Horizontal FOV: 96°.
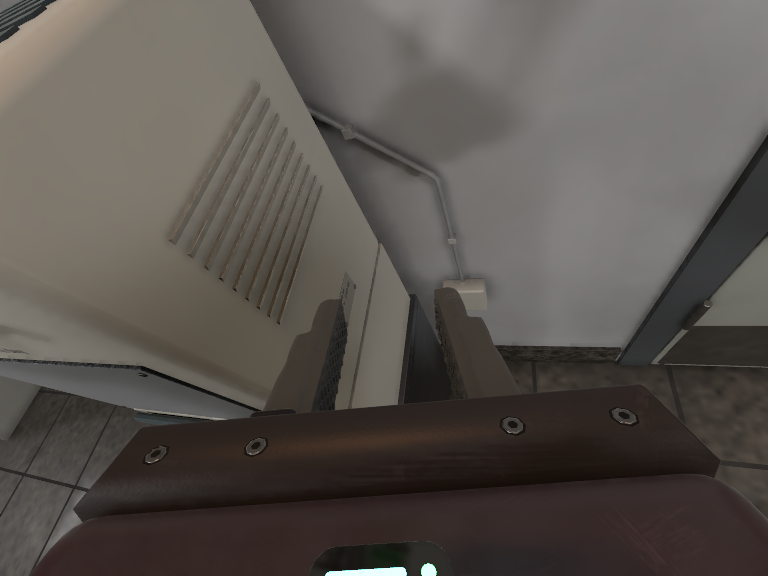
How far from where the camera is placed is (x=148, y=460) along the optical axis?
2.71 inches

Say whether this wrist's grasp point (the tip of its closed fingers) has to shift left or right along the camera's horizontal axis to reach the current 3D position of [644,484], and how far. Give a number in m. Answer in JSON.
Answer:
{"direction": "right", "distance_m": 0.037}

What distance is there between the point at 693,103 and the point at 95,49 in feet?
1.58

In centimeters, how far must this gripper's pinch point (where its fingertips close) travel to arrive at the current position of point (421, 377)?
56.9

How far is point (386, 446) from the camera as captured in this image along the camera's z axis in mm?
66

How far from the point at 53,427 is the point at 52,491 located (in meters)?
0.28

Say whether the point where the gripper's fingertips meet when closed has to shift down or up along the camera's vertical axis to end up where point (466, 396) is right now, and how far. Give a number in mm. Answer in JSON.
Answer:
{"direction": "down", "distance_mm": 18}

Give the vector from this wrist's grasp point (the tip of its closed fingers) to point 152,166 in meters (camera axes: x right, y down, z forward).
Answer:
(-0.132, -0.079, 0.031)

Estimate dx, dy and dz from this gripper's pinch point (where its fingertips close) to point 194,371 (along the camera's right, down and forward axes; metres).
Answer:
(-0.125, 0.042, 0.060)

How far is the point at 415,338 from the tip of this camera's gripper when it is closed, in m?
0.52

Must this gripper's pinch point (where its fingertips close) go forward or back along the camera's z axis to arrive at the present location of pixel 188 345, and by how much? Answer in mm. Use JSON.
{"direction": "forward", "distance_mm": 48}

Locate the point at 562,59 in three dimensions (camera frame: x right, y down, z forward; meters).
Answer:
(0.167, -0.214, 0.325)

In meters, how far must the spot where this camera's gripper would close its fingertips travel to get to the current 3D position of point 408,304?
0.51

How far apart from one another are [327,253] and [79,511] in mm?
326

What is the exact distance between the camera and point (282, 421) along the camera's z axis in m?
0.07

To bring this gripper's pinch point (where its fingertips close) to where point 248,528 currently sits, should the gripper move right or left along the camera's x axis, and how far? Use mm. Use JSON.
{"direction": "left", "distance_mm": 24}

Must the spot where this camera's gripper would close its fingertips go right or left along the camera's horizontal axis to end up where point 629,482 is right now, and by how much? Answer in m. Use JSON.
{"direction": "right", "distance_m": 0.036}

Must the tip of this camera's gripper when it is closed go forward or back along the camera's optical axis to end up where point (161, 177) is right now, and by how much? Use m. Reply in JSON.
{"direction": "forward", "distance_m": 0.035}

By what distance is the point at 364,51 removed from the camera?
13.51 inches

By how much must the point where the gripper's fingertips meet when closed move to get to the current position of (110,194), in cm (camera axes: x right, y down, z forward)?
(-13.9, -5.8, 0.9)
